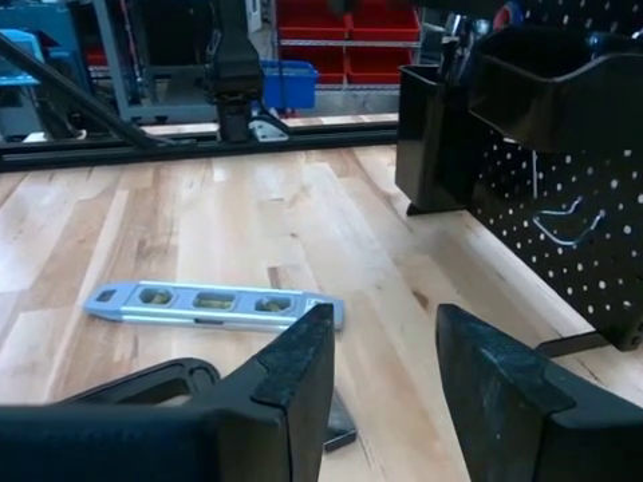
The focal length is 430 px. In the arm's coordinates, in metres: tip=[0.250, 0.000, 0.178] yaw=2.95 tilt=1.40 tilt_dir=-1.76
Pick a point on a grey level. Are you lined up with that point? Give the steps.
Grey level: pixel (135, 301)
Where the gripper would land if lowered straight down: below the picture
Error right in the picture: about -0.198 m
Error up in the picture: about 0.214 m
Picture right, in the arm's axes = (cos(yaw), sin(yaw)) = (cos(2.95), sin(2.95)) = (-0.982, 0.190)
Picture up, in the arm's axes = (-sin(yaw), cos(yaw)) = (-0.190, -0.982)
Move = error right * picture right + error up * picture up = -0.198 * (-0.982, 0.190) + 0.214 * (-0.190, -0.982) = (0.154, -0.248) m
Goal = tip + move = (0.250, 0.000) + (0.154, -0.248) = (0.404, -0.248) m
Distance to move = sqrt(0.154^2 + (-0.248)^2) = 0.292 m
Lined up (within 0.02 m)? 0.292 >= 0.02, so no
